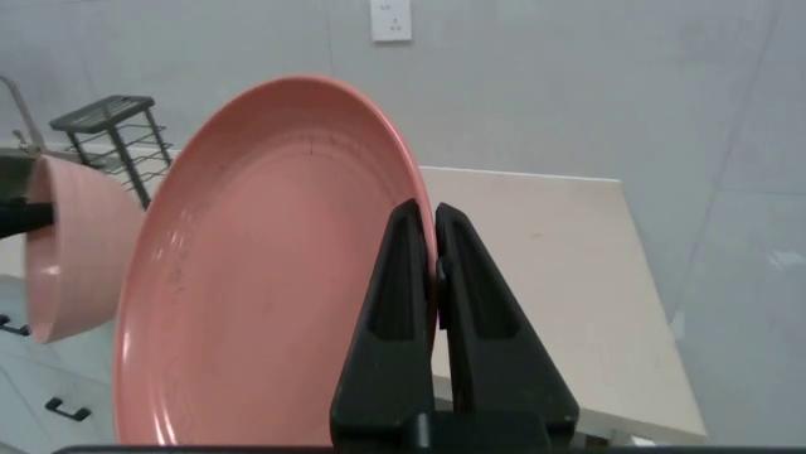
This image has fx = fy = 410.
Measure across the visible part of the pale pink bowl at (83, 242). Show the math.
True size ≈ 12.9 cm
Opposite edges: (80, 332), (87, 167)
Size in the image = √((87 − 80)² + (332 − 167)²) = 165 px
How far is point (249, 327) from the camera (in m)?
0.161
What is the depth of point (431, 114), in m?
0.899
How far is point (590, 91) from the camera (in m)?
0.768
